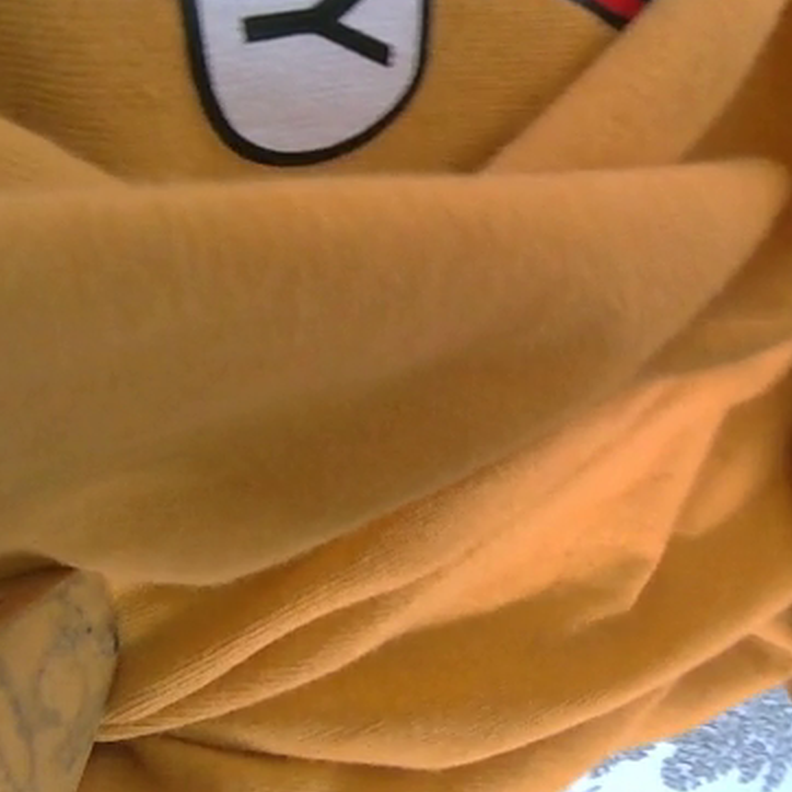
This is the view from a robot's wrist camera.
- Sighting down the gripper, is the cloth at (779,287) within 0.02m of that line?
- no
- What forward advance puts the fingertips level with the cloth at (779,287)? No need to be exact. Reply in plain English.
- Moving straight along its axis, the tool tip reaches the level of the cloth at (779,287) after 3cm.
